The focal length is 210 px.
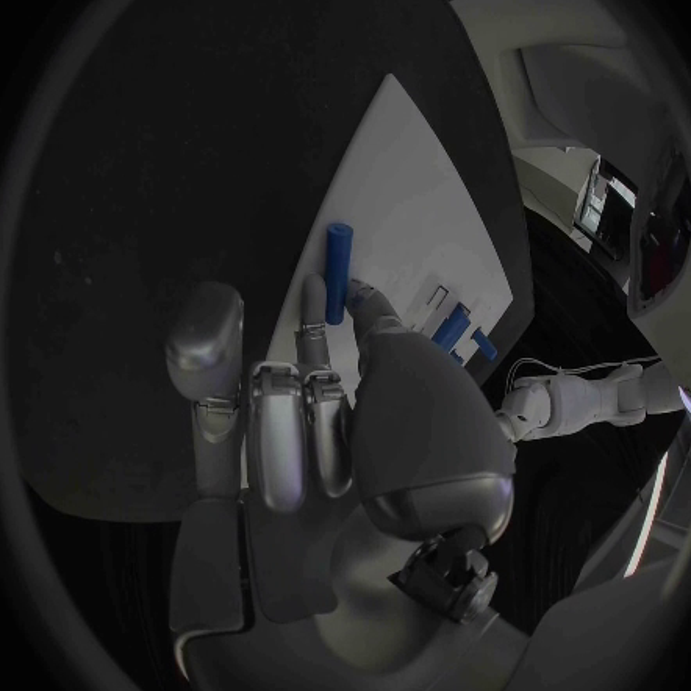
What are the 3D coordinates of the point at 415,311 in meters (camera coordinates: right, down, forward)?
(0.066, -0.026, 0.192)

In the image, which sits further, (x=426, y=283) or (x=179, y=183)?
(x=426, y=283)

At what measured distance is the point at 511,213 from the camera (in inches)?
7.12

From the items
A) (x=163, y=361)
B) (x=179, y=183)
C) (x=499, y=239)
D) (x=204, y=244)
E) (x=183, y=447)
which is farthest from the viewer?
(x=499, y=239)

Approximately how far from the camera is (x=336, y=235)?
10.5 centimetres

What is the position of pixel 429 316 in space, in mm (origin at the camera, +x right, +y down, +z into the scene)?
(80, -22, 191)

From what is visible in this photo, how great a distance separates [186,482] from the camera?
0.20 m

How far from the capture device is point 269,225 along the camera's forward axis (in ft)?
0.33

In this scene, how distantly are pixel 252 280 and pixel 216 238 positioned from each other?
2.9cm

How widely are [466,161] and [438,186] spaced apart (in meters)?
0.03

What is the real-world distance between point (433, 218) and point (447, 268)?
54 mm

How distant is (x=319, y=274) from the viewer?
12.6 cm

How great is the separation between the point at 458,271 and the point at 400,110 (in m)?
0.14

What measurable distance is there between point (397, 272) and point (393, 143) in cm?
7.7

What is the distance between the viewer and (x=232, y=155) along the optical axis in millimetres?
72

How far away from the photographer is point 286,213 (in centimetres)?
10.0

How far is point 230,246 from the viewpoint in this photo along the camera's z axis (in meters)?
0.10

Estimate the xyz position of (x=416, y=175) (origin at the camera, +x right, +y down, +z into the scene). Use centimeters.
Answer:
(4.5, -8.7, 11.3)

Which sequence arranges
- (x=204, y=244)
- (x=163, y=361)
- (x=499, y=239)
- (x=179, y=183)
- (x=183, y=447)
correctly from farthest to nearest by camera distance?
(x=499, y=239) > (x=183, y=447) > (x=163, y=361) > (x=204, y=244) > (x=179, y=183)

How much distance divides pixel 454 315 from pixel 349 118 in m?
0.17

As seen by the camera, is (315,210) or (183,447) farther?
(183,447)

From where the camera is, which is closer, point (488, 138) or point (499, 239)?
point (488, 138)

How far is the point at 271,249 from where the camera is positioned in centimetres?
10.8
